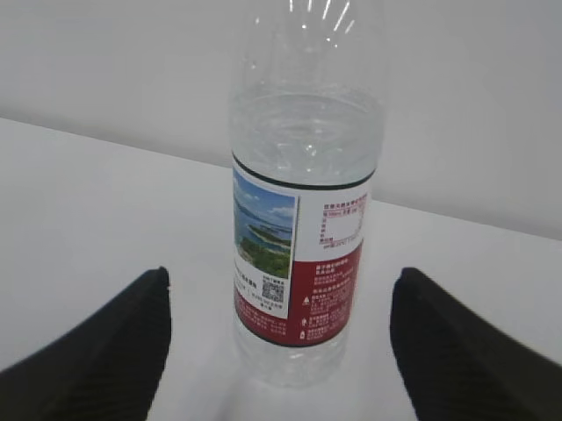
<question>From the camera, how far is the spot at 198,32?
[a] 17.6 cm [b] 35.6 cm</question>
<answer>b</answer>
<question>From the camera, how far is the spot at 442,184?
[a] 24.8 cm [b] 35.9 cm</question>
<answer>b</answer>
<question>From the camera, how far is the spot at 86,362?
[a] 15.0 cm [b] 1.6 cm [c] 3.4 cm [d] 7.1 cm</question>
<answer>d</answer>
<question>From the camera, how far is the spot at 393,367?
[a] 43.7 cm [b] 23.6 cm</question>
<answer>b</answer>
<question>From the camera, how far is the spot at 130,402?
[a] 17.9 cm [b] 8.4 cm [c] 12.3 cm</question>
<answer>b</answer>
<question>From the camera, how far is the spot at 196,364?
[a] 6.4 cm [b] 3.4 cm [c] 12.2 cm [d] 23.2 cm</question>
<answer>d</answer>
